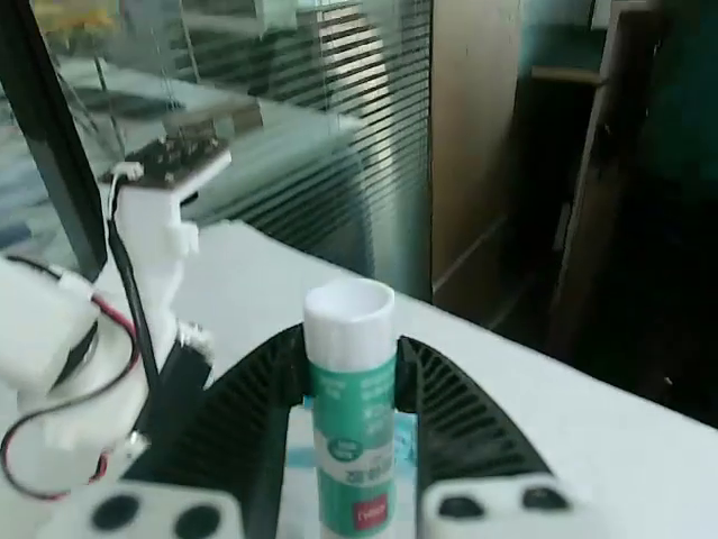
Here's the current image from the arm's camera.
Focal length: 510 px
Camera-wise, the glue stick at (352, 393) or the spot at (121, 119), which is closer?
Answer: glue stick at (352, 393)
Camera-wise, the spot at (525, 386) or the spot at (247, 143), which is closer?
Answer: spot at (525, 386)
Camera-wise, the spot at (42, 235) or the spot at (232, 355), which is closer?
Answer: spot at (232, 355)
